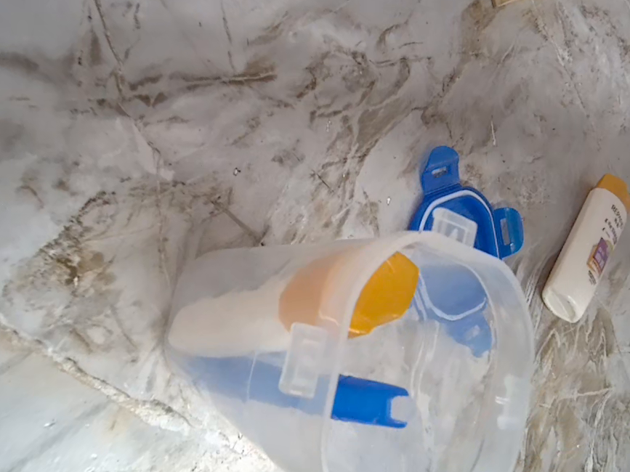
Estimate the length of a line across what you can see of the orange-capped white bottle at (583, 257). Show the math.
Real size ~ 12.6 cm
Edges: (557, 316), (619, 179)
Size in pixels = sqrt((619 - 557)**2 + (316 - 179)**2) = 150 px
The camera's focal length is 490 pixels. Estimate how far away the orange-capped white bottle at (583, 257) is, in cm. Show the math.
Depth = focal length * real size / size in pixels = 490 * 12.6 / 150 = 41.2 cm
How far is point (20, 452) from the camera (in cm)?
20.4
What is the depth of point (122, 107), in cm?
22.2
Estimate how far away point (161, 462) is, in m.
0.234
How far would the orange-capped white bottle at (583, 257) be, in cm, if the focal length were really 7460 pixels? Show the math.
Depth = focal length * real size / size in pixels = 7460 * 12.6 / 150 = 626.6 cm
